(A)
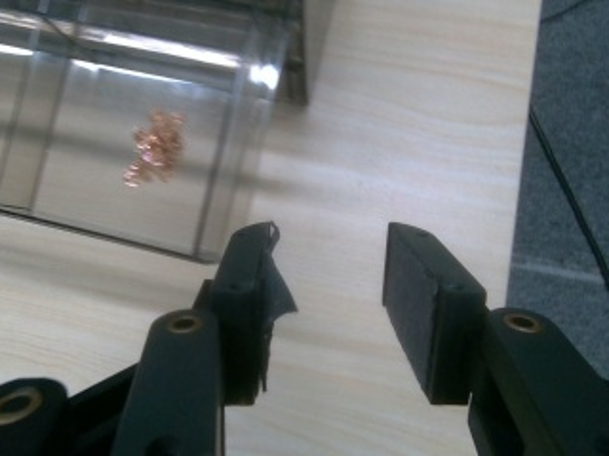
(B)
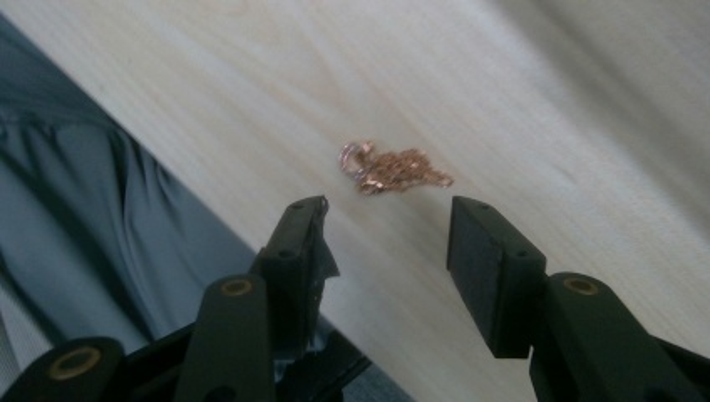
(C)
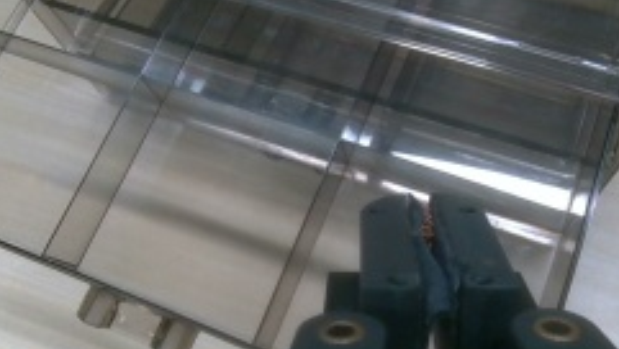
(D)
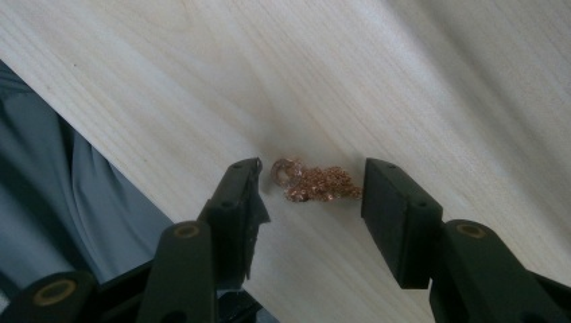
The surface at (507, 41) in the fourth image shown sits 94 mm from the camera.
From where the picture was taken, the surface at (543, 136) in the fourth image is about 101 mm away.
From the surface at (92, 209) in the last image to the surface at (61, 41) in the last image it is 117 mm.
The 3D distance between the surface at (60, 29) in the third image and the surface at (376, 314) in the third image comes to 214 mm.
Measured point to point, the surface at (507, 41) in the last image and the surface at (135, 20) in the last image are 127 mm apart.
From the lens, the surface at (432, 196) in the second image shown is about 123 mm away.
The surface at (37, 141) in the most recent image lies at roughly 195 mm from the camera.
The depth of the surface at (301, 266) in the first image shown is 198 mm.
